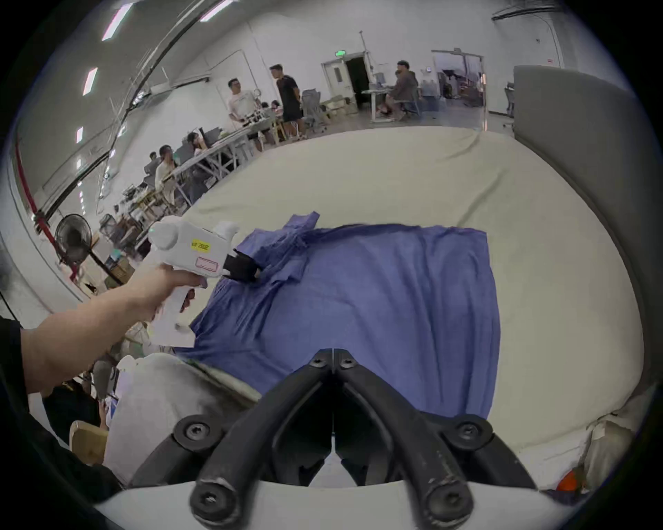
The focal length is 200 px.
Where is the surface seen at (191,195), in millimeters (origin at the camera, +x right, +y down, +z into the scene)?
(-1813, -912, 2028)

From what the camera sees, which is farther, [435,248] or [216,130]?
[216,130]

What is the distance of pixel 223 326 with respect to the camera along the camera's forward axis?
0.323 metres

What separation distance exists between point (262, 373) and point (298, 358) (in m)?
0.062

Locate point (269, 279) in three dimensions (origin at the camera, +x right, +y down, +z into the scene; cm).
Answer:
(-12.2, 2.8, 37.1)

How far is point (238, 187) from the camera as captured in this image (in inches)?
34.96

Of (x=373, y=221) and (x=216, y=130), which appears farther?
(x=216, y=130)

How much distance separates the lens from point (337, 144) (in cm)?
95.3

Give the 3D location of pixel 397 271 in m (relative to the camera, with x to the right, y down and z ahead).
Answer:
(0.110, 0.011, 0.315)

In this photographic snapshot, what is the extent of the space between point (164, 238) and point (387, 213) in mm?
428

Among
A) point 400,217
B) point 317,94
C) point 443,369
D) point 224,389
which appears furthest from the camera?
point 317,94

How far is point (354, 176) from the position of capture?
1.971ft

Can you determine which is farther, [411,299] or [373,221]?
[373,221]

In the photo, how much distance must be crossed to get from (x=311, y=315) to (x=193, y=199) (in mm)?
2665

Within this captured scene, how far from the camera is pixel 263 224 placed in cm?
54.1

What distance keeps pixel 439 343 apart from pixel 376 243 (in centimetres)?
21.7

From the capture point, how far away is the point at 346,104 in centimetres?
492.8

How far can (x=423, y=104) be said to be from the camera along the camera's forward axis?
3.840 metres

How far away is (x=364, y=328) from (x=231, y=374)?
0.228 meters

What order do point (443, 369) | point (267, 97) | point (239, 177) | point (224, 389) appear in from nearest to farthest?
point (443, 369), point (224, 389), point (239, 177), point (267, 97)

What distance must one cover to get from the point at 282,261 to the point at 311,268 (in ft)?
0.219

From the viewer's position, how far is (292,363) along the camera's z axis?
259mm

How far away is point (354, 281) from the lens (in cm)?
32.5
